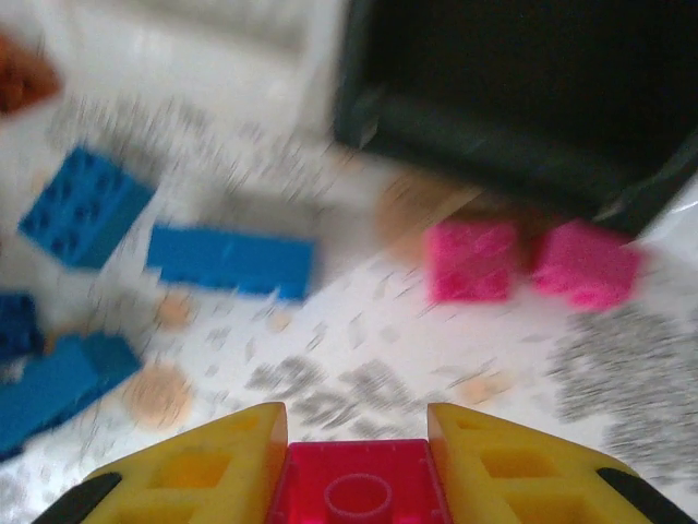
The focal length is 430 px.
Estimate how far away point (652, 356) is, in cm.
17.7
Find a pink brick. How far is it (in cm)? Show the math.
Location: (471, 255)
Endpoints: (428, 262), (515, 262)
Size in pixels = 515 - 428 = 87 px
True size ≈ 3.3 cm
Depth = focal length · true size / size in pixels = 430 · 3.3 / 87 = 16.3 cm
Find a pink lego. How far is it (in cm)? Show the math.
Location: (587, 264)
Endpoints: (573, 306), (601, 229)
Size in pixels = √((601 - 573)² + (306 - 229)²) = 82 px
True size ≈ 3.1 cm
Depth = focal length · true size / size in pixels = 430 · 3.1 / 82 = 16.3 cm
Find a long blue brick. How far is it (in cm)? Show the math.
Location: (81, 217)
Endpoints: (53, 256), (116, 166)
Size in pixels = √((116 - 53)² + (256 - 166)²) = 110 px
True size ≈ 4.6 cm
Depth = focal length · true size / size in pixels = 430 · 4.6 / 110 = 18.0 cm
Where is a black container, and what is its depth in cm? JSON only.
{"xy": [561, 103], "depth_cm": 18.7}
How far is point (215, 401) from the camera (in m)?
0.19
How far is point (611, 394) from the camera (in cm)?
17.7
